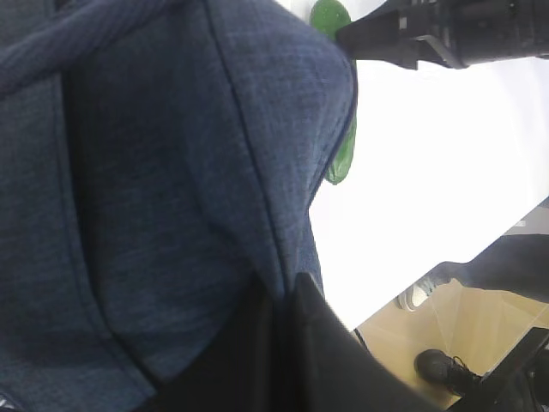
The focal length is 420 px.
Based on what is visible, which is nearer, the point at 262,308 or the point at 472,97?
the point at 262,308

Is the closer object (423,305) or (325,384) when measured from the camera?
(325,384)

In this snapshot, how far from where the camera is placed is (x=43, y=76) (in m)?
0.122

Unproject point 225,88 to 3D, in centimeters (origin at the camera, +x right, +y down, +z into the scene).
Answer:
(-1.4, -2.8, 11.5)

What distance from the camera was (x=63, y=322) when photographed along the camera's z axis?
12.1cm

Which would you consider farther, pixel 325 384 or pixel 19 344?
pixel 19 344

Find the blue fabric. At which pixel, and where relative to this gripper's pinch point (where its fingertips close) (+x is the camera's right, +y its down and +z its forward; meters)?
(171,172), offset (-0.034, -0.041, 0.008)

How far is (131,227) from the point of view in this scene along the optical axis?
12.7 centimetres

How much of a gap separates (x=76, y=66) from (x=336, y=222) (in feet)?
1.041

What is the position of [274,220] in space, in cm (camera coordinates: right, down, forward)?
(0.0, 0.7, 11.0)

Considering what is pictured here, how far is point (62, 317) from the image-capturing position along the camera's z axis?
0.121m

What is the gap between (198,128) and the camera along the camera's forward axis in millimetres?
121

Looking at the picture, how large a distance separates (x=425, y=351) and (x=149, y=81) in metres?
1.738

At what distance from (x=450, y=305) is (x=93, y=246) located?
1.832 meters

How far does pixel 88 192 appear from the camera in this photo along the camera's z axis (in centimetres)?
12.7

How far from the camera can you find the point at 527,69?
0.601m

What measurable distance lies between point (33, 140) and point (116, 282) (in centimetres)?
4.7

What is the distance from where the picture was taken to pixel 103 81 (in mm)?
127
